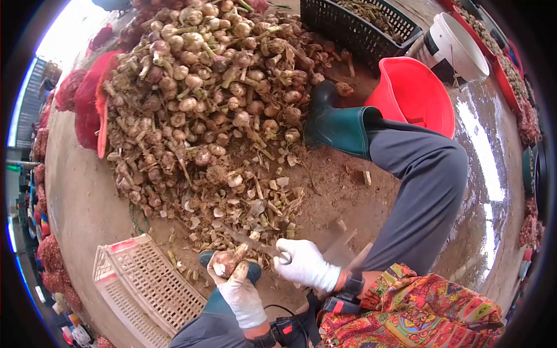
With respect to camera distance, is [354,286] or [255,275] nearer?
[354,286]

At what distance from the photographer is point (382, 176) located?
1.899ft

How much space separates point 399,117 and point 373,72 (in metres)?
0.370

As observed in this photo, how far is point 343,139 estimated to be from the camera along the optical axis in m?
0.415

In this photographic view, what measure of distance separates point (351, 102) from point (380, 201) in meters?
0.383

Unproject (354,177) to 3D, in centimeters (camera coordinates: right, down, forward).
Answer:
(26.2, -1.3, 58.0)

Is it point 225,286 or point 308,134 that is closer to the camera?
point 225,286

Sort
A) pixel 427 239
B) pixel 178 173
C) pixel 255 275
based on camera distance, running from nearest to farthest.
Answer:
1. pixel 427 239
2. pixel 255 275
3. pixel 178 173

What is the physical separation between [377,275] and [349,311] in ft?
0.291

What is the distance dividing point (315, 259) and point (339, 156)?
1.256 feet

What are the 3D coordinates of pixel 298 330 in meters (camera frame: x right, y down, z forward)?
(0.046, 0.345, 0.306)

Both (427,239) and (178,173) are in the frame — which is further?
(178,173)

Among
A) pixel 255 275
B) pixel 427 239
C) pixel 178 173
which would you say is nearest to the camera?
pixel 427 239

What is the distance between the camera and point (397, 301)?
21.4cm

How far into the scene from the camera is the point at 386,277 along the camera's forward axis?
24.0 cm

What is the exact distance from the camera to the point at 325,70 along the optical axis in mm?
580

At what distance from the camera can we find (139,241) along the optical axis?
588mm

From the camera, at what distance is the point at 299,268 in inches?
11.47

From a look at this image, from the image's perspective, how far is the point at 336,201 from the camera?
1.908 feet

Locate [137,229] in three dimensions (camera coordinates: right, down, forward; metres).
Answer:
(-0.721, 0.246, 0.675)

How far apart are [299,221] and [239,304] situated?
368mm

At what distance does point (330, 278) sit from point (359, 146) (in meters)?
0.287

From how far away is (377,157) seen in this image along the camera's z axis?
1.118 feet
